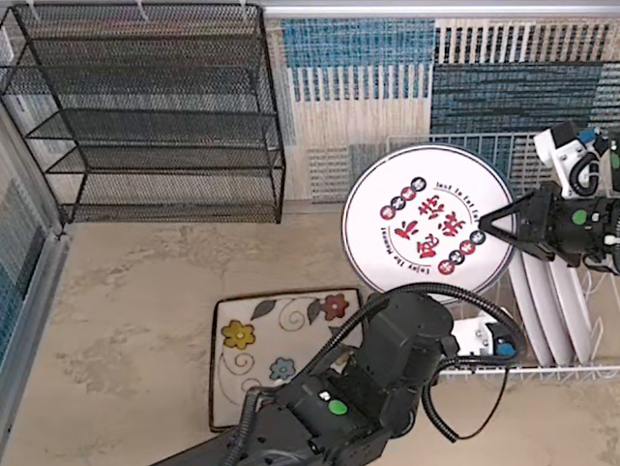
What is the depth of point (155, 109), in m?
1.12
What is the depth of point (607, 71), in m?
1.09
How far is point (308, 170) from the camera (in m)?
1.21
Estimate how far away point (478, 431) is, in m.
0.71
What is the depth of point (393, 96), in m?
1.11
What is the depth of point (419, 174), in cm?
84.6
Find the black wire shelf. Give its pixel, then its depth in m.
(146, 113), 1.121 m
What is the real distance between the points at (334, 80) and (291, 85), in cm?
6.4
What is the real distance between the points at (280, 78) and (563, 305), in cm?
53.0
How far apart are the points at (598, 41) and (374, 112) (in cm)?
34.1
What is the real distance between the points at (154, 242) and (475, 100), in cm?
56.4
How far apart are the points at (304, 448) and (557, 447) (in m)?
0.50
